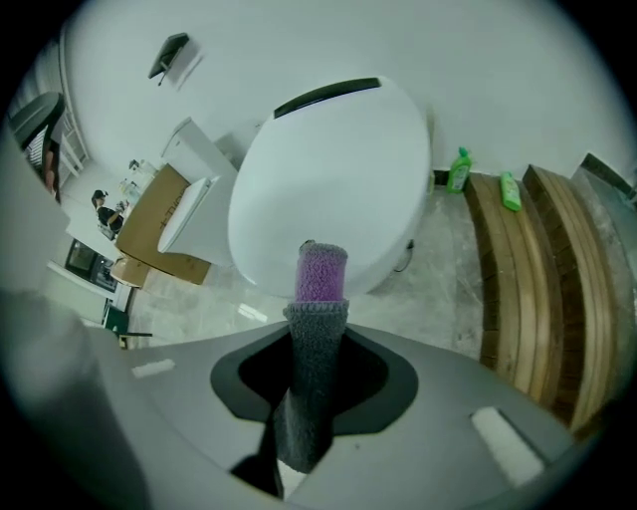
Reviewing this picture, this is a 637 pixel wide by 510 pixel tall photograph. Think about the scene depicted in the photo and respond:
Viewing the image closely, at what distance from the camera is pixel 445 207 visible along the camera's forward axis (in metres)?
0.553

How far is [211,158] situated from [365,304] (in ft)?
3.217

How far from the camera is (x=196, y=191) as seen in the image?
0.610 metres

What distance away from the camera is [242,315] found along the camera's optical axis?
692 mm

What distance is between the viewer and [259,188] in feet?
0.836

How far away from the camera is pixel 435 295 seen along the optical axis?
439 mm

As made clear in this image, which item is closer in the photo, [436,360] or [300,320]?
[436,360]

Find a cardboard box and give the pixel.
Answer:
[158, 230]

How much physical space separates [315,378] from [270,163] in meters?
0.336

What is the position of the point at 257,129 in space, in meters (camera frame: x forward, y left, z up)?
(0.620, 0.314, 0.622)

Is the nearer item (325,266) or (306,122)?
(325,266)

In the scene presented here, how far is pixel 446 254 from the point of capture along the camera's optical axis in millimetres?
479

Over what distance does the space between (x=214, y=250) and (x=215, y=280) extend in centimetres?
28.5

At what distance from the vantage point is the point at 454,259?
1.506ft

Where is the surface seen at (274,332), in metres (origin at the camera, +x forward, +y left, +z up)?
(0.081, 0.026, -0.048)

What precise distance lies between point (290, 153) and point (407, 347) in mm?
326

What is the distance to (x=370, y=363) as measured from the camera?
2.48 inches
